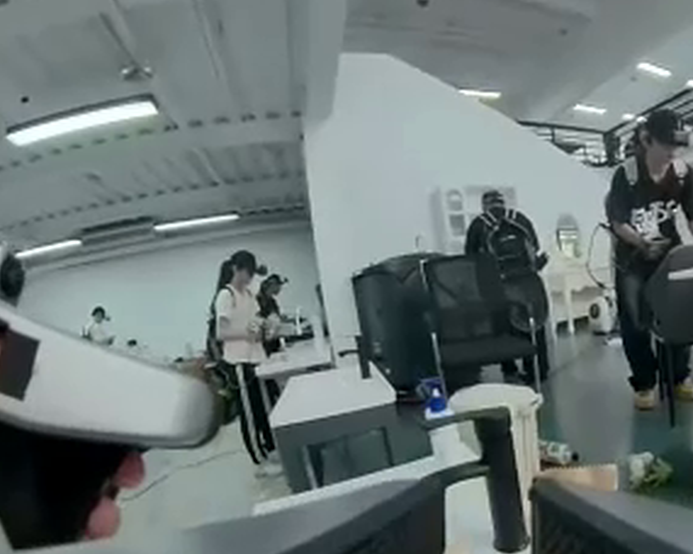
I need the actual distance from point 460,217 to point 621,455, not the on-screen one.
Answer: Point 460,217 and point 621,455 are 3.08 metres apart.
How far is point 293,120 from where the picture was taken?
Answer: Measured from the camera, point 293,120 is 3.52 metres away.
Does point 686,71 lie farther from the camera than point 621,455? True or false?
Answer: True.
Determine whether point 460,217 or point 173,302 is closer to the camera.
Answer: For point 460,217 versus point 173,302, closer to the camera is point 460,217.
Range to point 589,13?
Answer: The depth of point 589,13 is 4.96 metres.
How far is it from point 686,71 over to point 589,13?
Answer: The Euclidean distance from point 686,71 to point 589,13 measures 2.10 metres.
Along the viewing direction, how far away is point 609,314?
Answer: From the viewpoint of this photo, point 609,314 is 3.09 metres away.
